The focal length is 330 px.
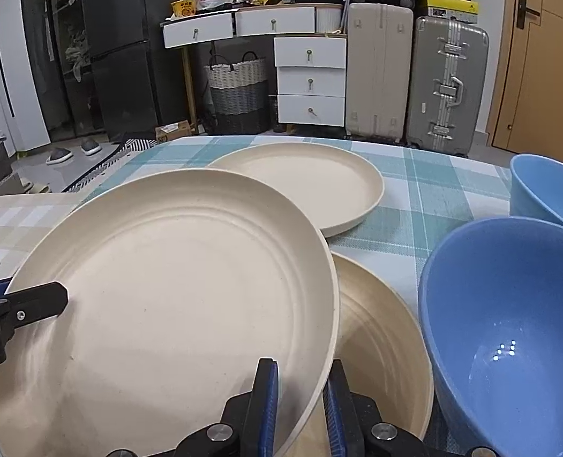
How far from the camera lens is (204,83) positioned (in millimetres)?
2118

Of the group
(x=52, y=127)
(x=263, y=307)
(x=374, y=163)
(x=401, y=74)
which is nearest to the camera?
(x=263, y=307)

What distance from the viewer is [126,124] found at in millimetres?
2219

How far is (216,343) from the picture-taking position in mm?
149

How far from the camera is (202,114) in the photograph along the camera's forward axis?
223.9 cm

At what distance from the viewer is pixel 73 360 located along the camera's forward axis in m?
0.143

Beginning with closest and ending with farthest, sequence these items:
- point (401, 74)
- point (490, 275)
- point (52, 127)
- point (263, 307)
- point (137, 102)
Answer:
point (263, 307) → point (490, 275) → point (401, 74) → point (137, 102) → point (52, 127)

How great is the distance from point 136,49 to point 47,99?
1338 millimetres

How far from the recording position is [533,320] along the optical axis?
194mm

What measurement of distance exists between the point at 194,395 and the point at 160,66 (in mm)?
2275

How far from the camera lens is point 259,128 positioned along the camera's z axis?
2140 millimetres

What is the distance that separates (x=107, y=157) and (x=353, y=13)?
1.834 metres

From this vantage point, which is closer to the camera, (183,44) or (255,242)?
(255,242)

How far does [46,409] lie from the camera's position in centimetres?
11.8

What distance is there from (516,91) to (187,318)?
2575 millimetres

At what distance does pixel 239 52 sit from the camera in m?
1.970

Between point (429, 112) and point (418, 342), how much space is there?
69.41 inches

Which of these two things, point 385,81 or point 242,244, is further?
point 385,81

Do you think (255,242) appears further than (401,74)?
No

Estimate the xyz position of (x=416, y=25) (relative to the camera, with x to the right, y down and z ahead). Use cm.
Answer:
(67.2, -111.0, 139.2)

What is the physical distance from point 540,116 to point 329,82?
1.595 metres

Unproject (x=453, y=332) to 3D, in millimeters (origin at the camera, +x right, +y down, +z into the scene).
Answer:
(108, 61, 178)

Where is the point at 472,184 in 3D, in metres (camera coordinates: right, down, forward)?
(0.288, -0.078, 0.440)
